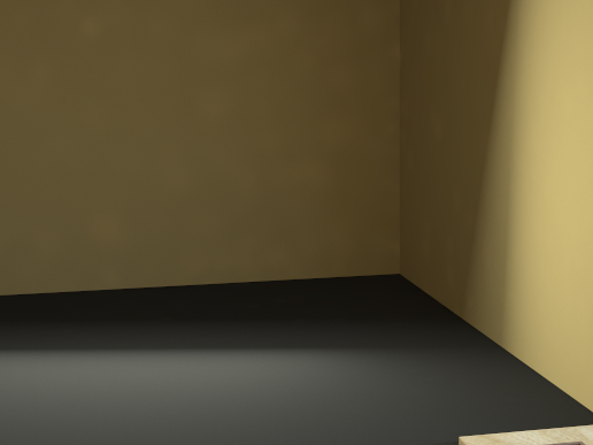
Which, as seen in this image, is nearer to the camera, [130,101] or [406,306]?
[406,306]

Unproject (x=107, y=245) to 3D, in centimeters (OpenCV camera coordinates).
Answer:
(-116, 14, 628)

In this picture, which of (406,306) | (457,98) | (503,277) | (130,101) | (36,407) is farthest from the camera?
(130,101)

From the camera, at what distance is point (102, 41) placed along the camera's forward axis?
610 centimetres

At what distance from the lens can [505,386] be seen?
4.29 m

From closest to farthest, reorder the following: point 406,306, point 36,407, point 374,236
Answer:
1. point 36,407
2. point 406,306
3. point 374,236

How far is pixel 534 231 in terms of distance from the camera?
14.6 feet

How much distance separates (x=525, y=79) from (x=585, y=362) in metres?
1.28

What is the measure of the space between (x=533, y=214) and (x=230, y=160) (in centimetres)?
241

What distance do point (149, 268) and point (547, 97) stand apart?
9.79ft

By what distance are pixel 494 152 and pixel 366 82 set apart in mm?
1710

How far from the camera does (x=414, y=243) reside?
20.6ft

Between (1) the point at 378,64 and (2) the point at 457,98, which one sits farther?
(1) the point at 378,64

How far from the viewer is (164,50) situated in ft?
20.3

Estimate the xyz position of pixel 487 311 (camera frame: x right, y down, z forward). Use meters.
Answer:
(0.96, 0.44, 5.06)

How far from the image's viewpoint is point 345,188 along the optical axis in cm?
650

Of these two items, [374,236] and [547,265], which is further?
[374,236]

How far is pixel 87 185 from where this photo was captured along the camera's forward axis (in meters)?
6.21

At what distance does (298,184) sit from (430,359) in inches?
79.9

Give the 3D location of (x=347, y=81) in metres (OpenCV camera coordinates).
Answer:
(0.32, -0.89, 6.40)

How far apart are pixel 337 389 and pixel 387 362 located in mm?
445

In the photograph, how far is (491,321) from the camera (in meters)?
5.02

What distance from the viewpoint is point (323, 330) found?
526 centimetres
